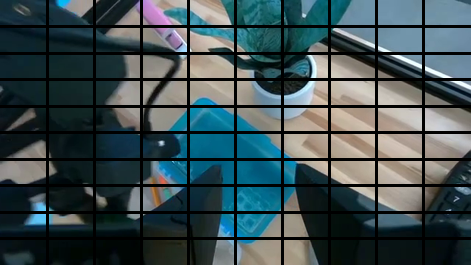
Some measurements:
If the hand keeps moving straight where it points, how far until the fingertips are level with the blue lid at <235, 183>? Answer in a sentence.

The blue lid at <235, 183> is 23.1cm ahead.

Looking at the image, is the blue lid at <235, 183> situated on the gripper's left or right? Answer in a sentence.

It's left for the blue lid at <235, 183>.

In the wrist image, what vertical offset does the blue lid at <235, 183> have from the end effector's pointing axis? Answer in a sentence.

That's 15.3cm down, gripper frame.

